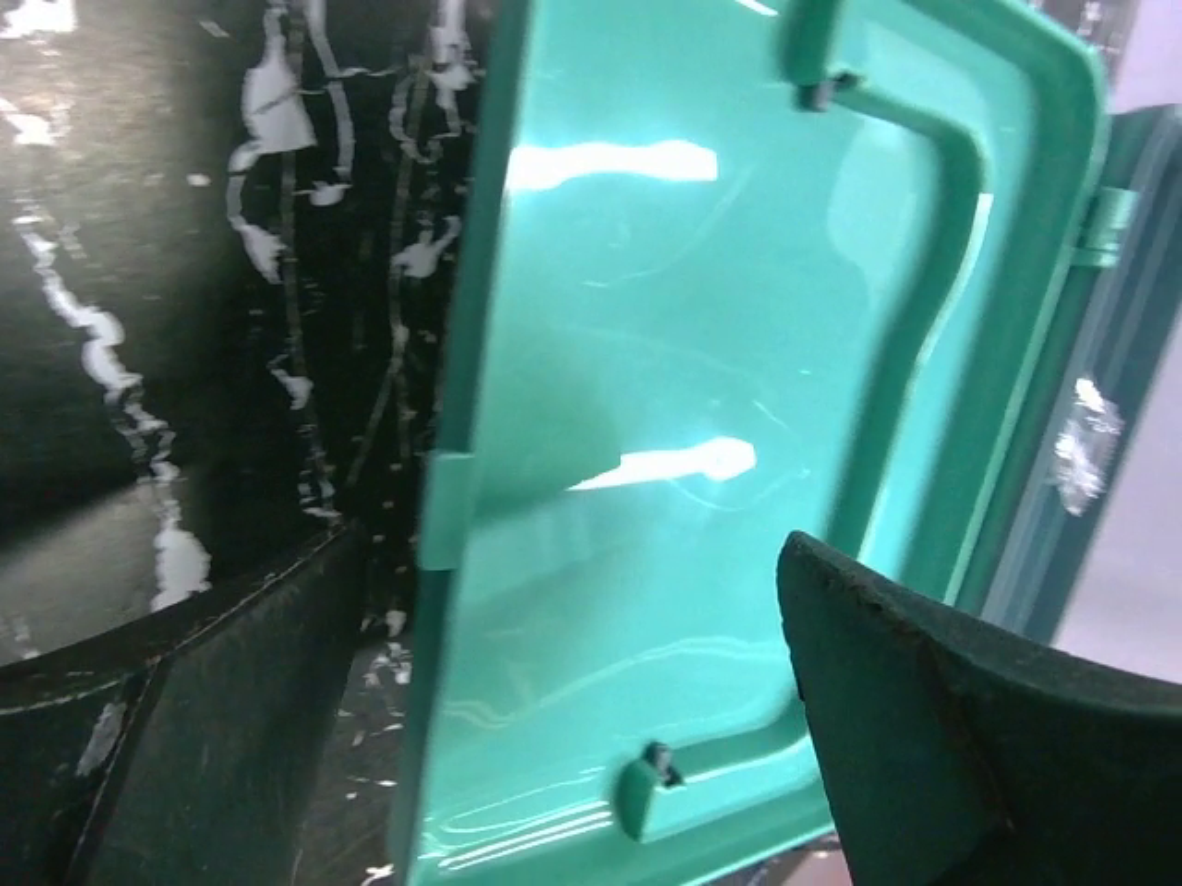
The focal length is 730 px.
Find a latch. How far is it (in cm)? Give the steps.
Pixel: (1110, 216)
Edge pixels: (1093, 266), (1119, 189)
Size in pixels = √((1119 - 1093)² + (266 - 189)²) = 81 px
Physical size ≈ 1.9 cm
Distance from the camera = focal length · physical size / size in pixels = 730 · 1.9 / 81 = 17.1 cm
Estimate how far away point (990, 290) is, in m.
0.190
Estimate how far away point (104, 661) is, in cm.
7.7
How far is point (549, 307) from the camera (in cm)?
13.5
